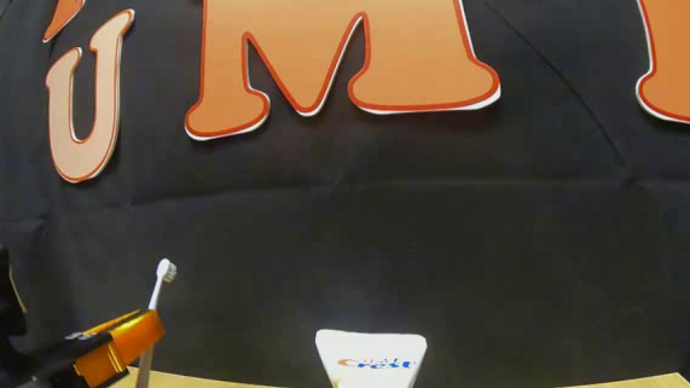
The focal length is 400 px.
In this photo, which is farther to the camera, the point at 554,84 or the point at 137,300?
the point at 137,300

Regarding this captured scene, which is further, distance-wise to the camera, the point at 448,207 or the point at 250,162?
the point at 250,162

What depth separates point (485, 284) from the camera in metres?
0.387

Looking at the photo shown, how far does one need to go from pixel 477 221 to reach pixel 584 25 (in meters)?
0.272

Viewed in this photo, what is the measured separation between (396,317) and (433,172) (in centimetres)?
19.2

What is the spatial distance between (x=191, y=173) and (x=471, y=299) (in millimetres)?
381

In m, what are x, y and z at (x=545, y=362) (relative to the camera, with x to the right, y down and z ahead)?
(0.245, 0.221, 0.381)

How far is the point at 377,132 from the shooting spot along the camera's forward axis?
39.5cm

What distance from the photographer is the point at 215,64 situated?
1.455ft

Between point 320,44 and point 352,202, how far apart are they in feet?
0.668

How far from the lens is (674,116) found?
0.947 feet

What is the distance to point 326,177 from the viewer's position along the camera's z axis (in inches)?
16.48

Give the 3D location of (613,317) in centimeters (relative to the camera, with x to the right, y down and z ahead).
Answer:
(31.2, 14.6, 34.8)

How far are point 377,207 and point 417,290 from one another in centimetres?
11.4

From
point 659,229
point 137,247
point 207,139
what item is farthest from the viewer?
point 137,247

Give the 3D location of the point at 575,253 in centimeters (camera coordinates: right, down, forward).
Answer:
(24.3, 6.0, 35.2)

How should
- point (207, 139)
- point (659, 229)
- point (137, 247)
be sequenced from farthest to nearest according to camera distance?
point (137, 247) > point (207, 139) > point (659, 229)

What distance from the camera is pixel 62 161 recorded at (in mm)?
570

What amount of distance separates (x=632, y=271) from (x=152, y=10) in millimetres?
754

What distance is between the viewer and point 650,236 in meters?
0.321

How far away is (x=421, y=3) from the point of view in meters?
0.360

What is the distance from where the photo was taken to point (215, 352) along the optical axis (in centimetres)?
50.5

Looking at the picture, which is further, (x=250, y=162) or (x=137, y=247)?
(x=137, y=247)
